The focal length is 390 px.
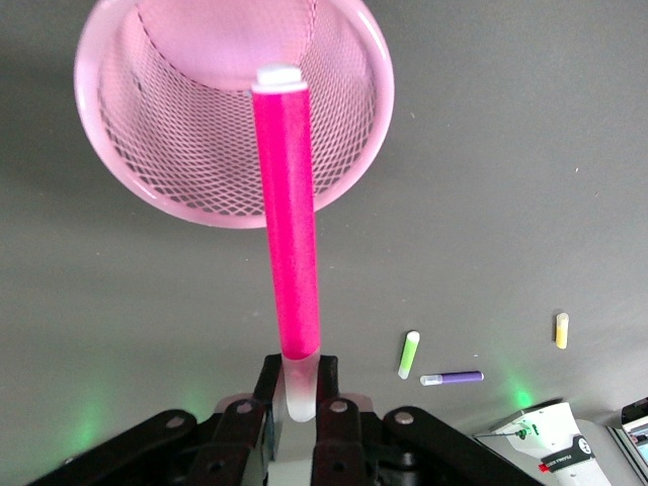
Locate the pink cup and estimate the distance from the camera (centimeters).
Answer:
(152, 152), 13.9 centimeters

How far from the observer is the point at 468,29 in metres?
0.21

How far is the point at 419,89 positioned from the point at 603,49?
0.383 ft

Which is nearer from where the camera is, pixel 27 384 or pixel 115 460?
pixel 115 460

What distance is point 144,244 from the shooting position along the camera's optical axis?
276 millimetres

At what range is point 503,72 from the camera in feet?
0.77

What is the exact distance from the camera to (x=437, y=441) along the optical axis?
0.326ft

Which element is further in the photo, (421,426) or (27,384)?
(27,384)

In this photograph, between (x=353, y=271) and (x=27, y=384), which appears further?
(x=27, y=384)

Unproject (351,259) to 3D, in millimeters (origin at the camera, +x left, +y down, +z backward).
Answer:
(-22, 11, -345)

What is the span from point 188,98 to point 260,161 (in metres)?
0.11

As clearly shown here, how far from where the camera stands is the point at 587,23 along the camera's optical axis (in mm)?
221

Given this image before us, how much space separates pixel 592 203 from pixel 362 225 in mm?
224

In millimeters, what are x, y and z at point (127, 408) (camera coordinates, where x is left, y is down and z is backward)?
(246, 198, -479)

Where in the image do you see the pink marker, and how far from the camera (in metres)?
[290,222], 0.110 metres

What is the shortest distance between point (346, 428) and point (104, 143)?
10.6cm

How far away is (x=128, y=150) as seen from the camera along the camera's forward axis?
12.5 centimetres

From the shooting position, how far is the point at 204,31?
0.18 meters

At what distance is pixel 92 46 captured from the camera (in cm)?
9.3
